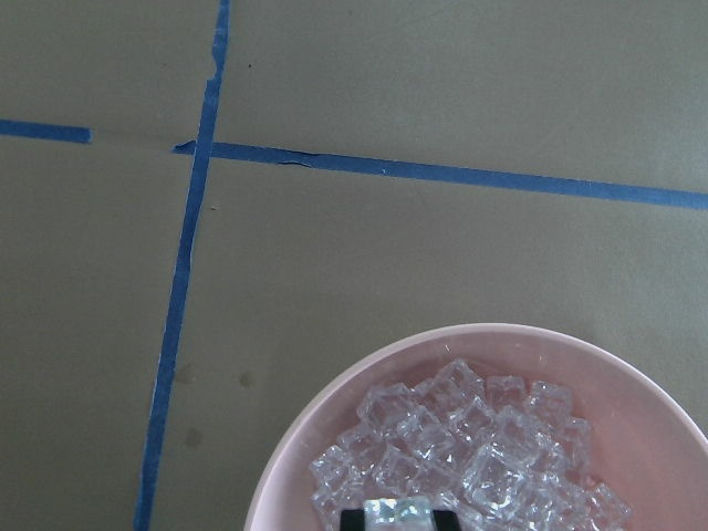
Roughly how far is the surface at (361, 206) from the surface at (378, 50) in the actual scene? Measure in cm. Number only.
10.4

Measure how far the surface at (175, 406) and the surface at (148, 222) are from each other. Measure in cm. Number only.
11.3

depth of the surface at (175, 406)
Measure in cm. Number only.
30.2

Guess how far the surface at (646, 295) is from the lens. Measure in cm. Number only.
31.2

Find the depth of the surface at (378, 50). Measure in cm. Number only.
33.2

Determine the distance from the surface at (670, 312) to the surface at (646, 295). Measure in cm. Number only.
1.7

